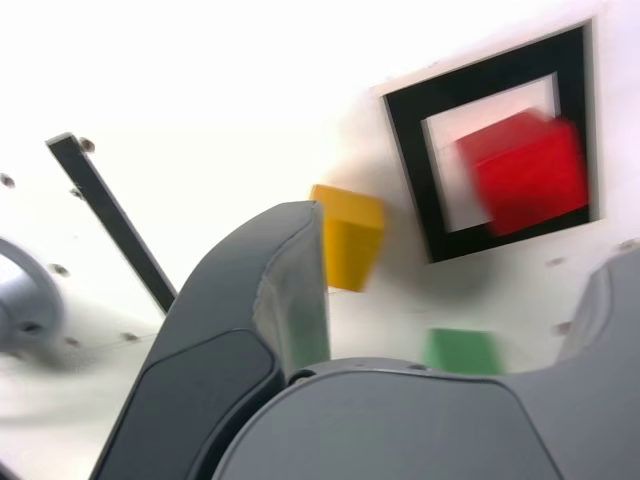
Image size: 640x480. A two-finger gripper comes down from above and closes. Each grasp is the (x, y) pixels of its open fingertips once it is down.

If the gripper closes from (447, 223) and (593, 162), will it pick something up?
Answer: Yes

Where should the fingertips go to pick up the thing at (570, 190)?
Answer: [[420, 181], [594, 95]]

